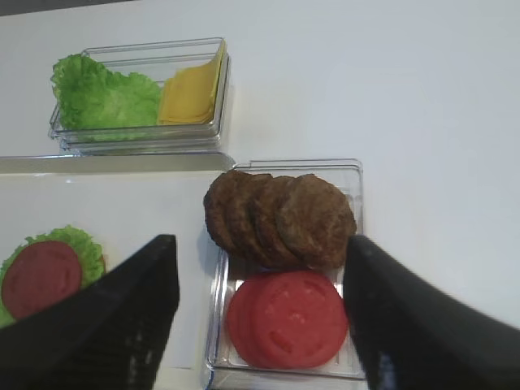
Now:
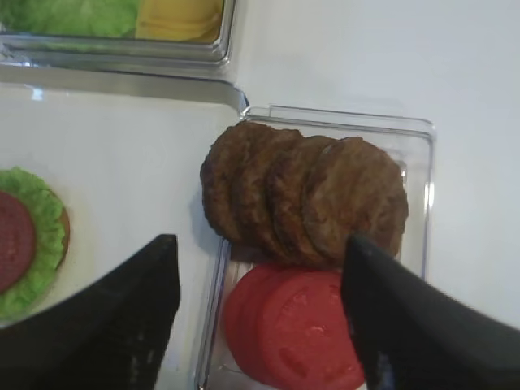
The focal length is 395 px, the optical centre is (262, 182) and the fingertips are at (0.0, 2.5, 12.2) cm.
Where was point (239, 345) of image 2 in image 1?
[239, 336]
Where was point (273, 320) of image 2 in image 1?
[263, 311]
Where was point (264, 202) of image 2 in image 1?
[248, 217]
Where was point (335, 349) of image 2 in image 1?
[312, 329]
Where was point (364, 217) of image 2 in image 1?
[321, 227]
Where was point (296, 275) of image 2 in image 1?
[277, 276]
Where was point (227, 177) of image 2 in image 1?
[222, 203]
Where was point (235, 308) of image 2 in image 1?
[234, 310]
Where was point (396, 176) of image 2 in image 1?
[343, 201]
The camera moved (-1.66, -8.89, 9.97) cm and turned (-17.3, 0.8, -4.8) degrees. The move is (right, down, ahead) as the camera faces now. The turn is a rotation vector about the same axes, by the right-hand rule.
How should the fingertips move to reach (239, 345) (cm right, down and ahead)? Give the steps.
Same point in image 1: (239, 336)
Lens distortion: small
With the camera's turn undone = (239, 336) rotated by (17.3, -0.8, 4.8) degrees = (228, 207)
Shift in y = 207 - 345 = -138 px
Pixels from centre = 207 - 182 = 25 px
Depth = (focal length · move down - pixels from centre · move ahead) / shift = (395 · (-8.89) - 25 · 9.97) / (-138) = (-3511.55 - 249.25) / (-138) = -3760.8 / (-138) = 27.3 cm
Right of the camera = (x - centre x) · depth / focal length = (239 - 262) · 27.3 / 395 = -1.6 cm
Down from the camera = (y - centre y) · depth / focal length = (345 - 182) · 27.3 / 395 = 11.3 cm
Offset = (right, down, depth) - fingertips = (-1.6, 11.3, 27.3) - (0.0, 2.5, 12.2) = (-1.6, 8.8, 15.1) cm
Would the fingertips close on that exact spot? no
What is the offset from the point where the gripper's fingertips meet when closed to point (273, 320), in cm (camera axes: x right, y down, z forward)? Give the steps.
Same point in image 1: (263, 311)
Lens distortion: small
With the camera's turn undone = (263, 311) rotated by (17.3, -0.8, 4.8) degrees = (252, 187)
Shift in y = 187 - 320 = -133 px
Pixels from centre = 187 - 182 = 5 px
Depth = (focal length · move down - pixels from centre · move ahead) / shift = (395 · (-8.89) - 5 · 9.97) / (-133) = (-3511.55 - 49.85) / (-133) = -3561.4 / (-133) = 26.8 cm
Right of the camera = (x - centre x) · depth / focal length = (273 - 262) · 26.8 / 395 = 0.7 cm
Down from the camera = (y - centre y) · depth / focal length = (320 - 182) · 26.8 / 395 = 9.4 cm
Offset = (right, down, depth) - fingertips = (0.7, 9.4, 26.8) - (0.0, 2.5, 12.2) = (0.7, 6.9, 14.6) cm
Would the fingertips close on that exact spot? no
